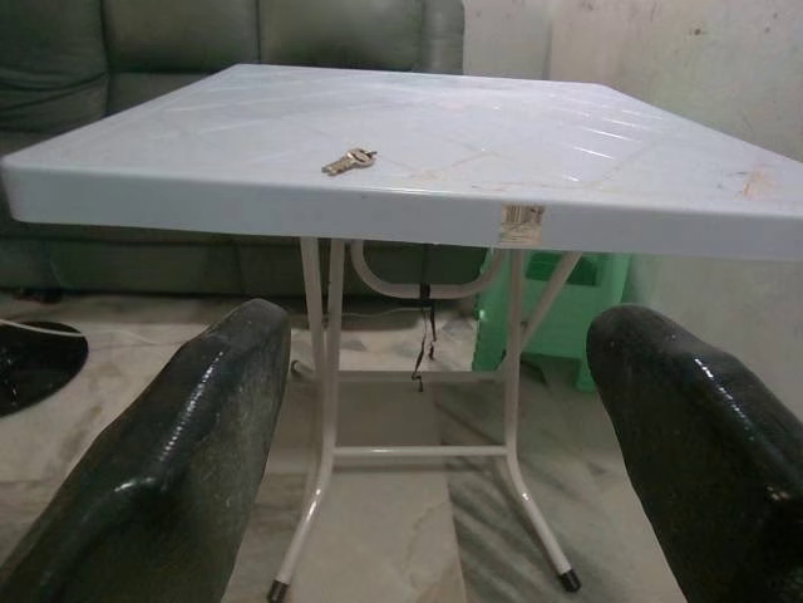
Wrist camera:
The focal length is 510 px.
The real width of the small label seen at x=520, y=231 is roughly 3.1 centimeters.
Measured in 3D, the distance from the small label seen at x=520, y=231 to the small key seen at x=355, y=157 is 14.7 centimeters.
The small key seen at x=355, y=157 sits 41.8 centimeters from the camera.
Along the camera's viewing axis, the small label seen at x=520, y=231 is 39.3 centimeters out.
